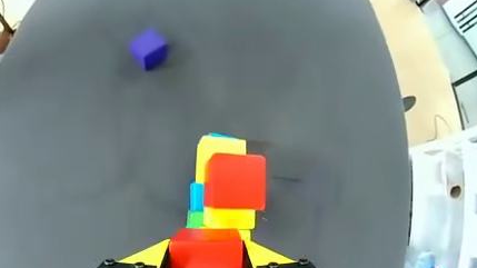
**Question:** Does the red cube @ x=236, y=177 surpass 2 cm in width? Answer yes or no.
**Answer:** yes

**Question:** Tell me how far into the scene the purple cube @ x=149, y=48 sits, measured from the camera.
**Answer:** 22.3 cm

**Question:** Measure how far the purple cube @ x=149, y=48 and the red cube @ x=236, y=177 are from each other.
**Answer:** 18.0 cm

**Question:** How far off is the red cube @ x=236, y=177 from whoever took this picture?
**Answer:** 12.1 cm

